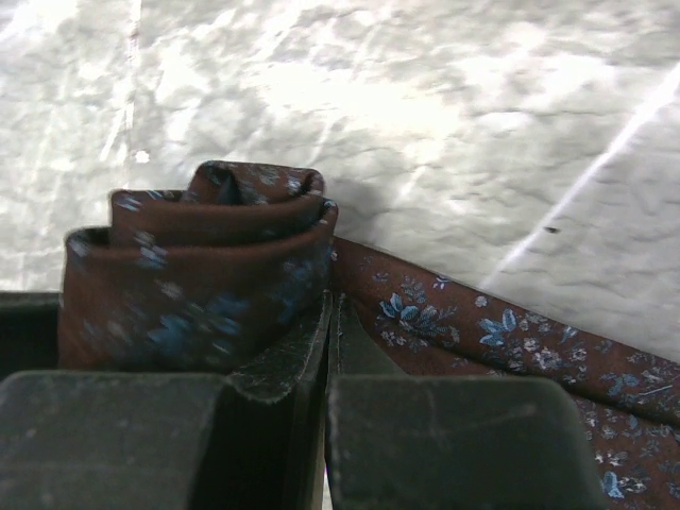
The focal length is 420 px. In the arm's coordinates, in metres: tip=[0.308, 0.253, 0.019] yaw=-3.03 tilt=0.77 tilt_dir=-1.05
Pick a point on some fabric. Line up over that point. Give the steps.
Fabric: pixel (204, 271)
Where the gripper would land: (340, 299)
Gap right in the picture ≈ -0.007 m
Gap up in the picture ≈ 0.023 m
Picture right, in the arm's axes = (cos(yaw), sin(yaw)) = (cos(-3.03), sin(-3.03)) = (-0.994, -0.111)
Picture up, in the arm's axes = (-sin(yaw), cos(yaw)) = (0.111, -0.994)
Move = gap right * picture right + gap up * picture up = -0.007 * (-0.994, -0.111) + 0.023 * (0.111, -0.994) = (0.010, -0.022) m
Target = tip + move = (0.308, 0.253) + (0.010, -0.022) = (0.318, 0.231) m
Distance to move = sqrt(0.010^2 + (-0.022)^2) = 0.024 m
Already lined up (within 0.02 m)? 0.024 >= 0.02, so no
